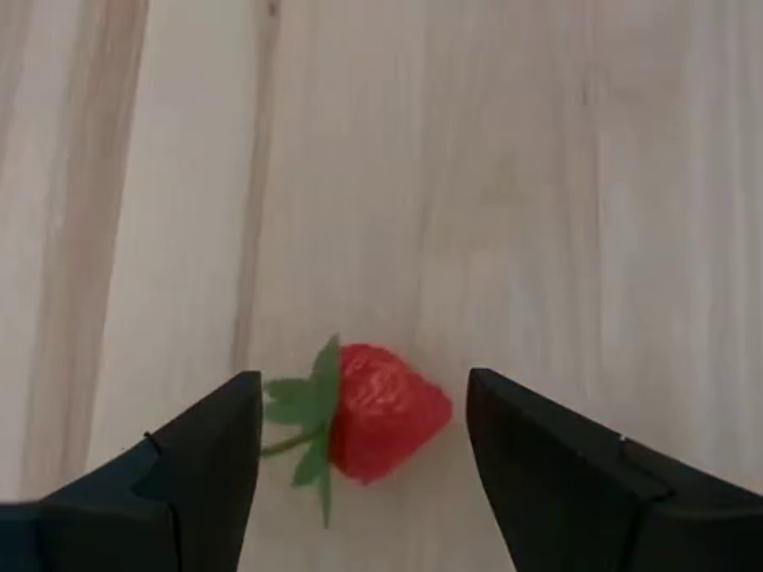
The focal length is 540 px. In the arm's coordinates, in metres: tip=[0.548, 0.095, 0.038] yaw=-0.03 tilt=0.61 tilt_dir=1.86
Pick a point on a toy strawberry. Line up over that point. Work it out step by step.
Toy strawberry: at (379, 410)
Spot straight below the gripper: (368, 393)
Gap right in the image ≈ 0.002 m
Gap up in the image ≈ -0.004 m
Image right, in the arm's axes = (cos(yaw), sin(yaw)) = (cos(-0.03), sin(-0.03)) = (1.000, -0.030)
Image up, in the arm's axes = (-sin(yaw), cos(yaw)) = (0.030, 1.000)
Move = gap right * image right + gap up * image up = 0.002 * (1.000, -0.030) + (-0.004) * (0.030, 1.000) = (0.002, -0.004) m
Target = tip + move = (0.548, 0.095) + (0.002, -0.004) = (0.550, 0.091) m
Length of the move = sqrt(0.002^2 + (-0.004)^2) = 0.004 m
Lined up already (within 0.02 m)? 0.004 < 0.02, so yes
